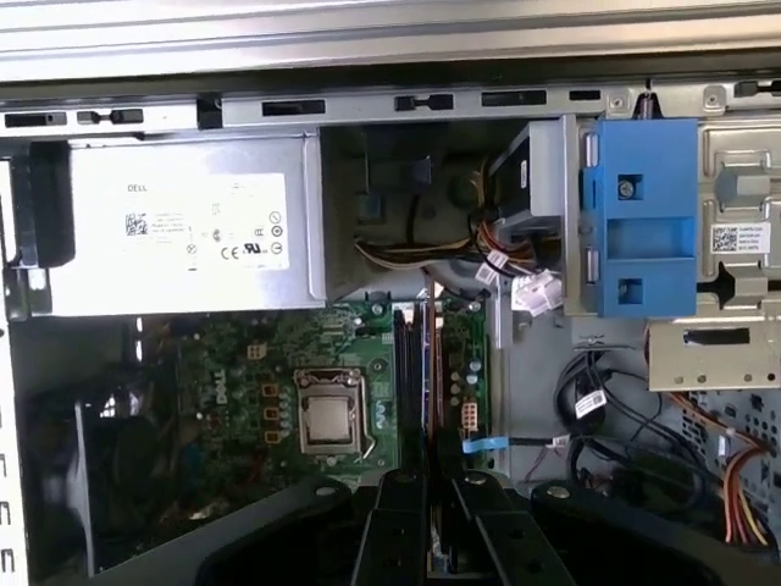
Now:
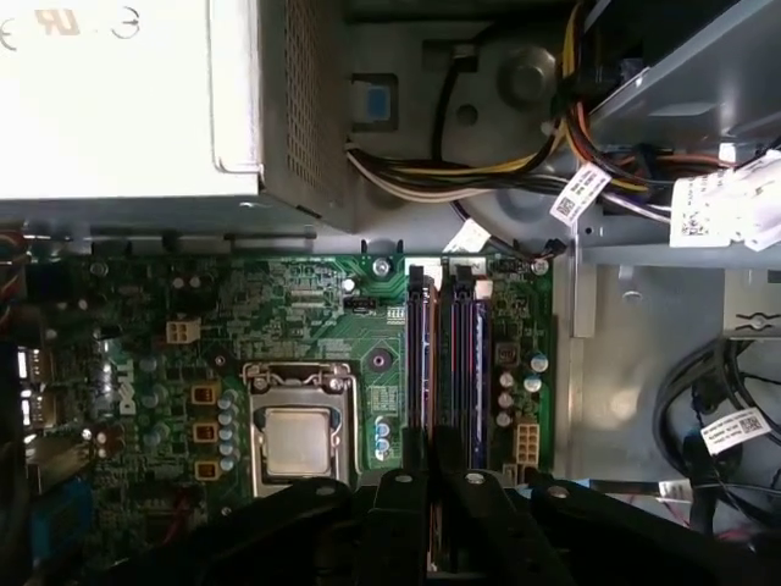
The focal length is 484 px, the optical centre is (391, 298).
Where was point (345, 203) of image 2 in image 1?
[355, 275]
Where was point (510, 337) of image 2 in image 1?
[458, 350]
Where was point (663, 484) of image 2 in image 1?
[555, 438]
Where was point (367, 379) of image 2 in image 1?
[371, 378]
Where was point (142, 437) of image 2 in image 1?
[232, 417]
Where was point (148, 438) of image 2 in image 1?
[236, 418]
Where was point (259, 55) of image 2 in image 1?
[325, 259]
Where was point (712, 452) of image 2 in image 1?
[578, 417]
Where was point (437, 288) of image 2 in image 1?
[411, 322]
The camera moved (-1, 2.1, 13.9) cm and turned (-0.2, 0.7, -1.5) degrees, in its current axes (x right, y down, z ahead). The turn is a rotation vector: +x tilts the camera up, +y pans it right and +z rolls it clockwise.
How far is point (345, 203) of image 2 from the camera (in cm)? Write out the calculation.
Same point in image 1: (355, 275)
Lens distortion: small
Without the rotation = (355, 275) rotated by (0.2, -0.7, 1.5) degrees = (350, 272)
Disparity in y = 272 - 203 = 69 px
Pixels from centre = 272 - 298 = -26 px
Depth = (focal length · move down - pixels from centre · move ahead) / disparity = (484 · 2.1 - (-26) · 13.9) / 69 = (1016.4 - (-361.4)) / 69 = 1377.8 / 69 = 20.0 cm
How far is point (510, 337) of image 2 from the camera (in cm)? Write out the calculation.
Same point in image 1: (458, 350)
Lens distortion: small
Without the rotation = (458, 350) rotated by (0.2, -0.7, 1.5) degrees = (451, 350)
Disparity in x = 451 - 510 = -59 px
Pixels from centre = 451 - 391 = 60 px
Depth = (focal length · move right - pixels from centre · move ahead) / disparity = (484 · (-1) - 60 · 13.9) / (-59) = (-484 - 834) / (-59) = -1318 / (-59) = 22.3 cm
